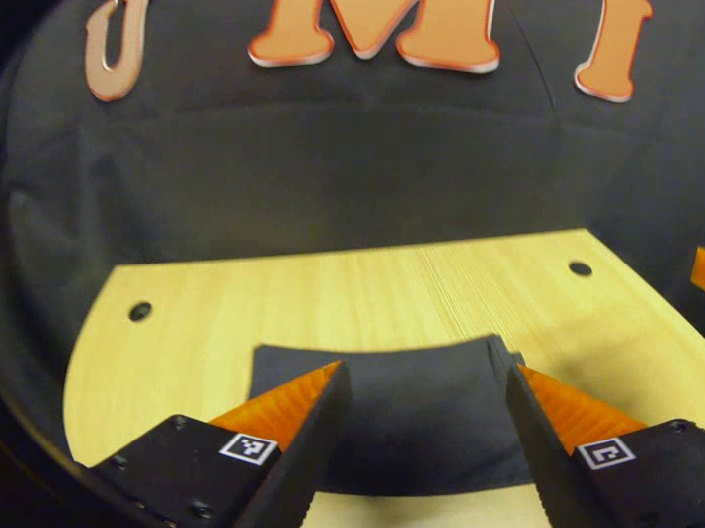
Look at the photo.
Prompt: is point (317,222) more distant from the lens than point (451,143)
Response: Yes

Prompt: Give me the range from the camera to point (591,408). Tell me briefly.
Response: I'd say 3.3 in.

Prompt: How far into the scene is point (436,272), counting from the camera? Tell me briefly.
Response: It's roughly 21.3 in from the lens.

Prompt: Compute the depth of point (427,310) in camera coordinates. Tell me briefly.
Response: It's 18.5 in away.

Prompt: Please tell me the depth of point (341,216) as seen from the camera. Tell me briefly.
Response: 22.0 in.

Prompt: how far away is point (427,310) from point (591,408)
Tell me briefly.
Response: It comes to 15.2 in.

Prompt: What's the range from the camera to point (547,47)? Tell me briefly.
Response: Estimated at 12.6 in.

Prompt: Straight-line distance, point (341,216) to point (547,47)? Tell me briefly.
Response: roughly 19.3 in

